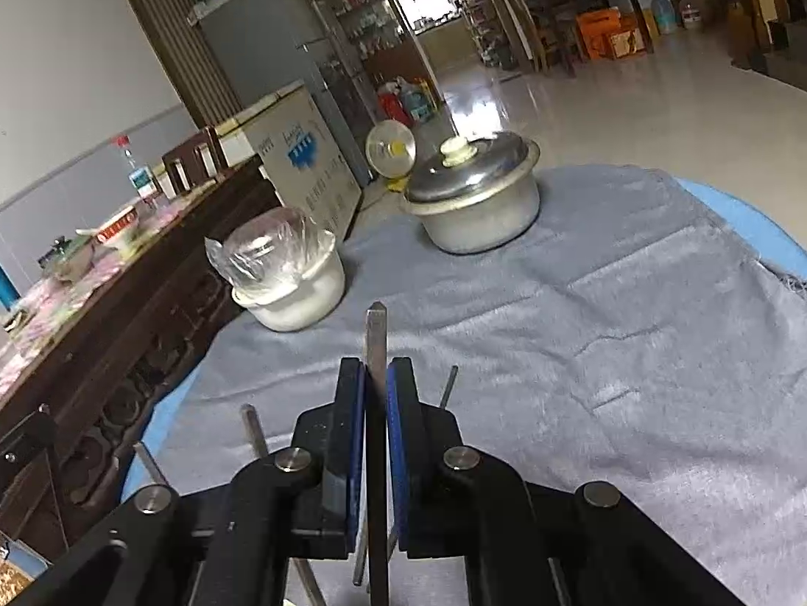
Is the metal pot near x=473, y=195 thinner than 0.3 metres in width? Yes
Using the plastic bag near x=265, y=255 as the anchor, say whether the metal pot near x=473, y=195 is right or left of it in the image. right
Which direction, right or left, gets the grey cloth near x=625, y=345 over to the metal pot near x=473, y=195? left
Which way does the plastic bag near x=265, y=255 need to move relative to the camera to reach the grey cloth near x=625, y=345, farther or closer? closer
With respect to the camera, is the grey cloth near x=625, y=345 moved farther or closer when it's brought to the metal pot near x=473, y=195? farther
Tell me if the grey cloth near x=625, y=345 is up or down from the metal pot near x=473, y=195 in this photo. down
